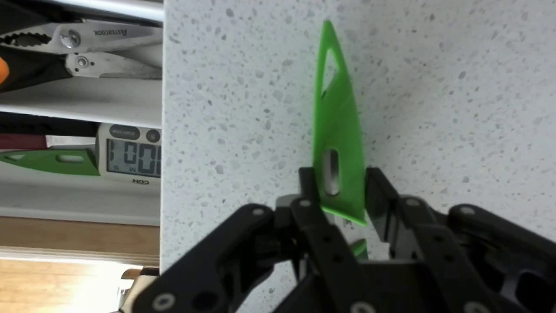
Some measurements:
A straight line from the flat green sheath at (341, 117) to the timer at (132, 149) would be 23.5 centimetres long.
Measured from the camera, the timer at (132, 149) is 30.9 centimetres away.
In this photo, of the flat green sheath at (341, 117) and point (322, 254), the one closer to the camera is point (322, 254).
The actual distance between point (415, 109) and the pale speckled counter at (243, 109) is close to 9.4 centimetres.
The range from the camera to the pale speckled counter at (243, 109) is 16.5 centimetres.
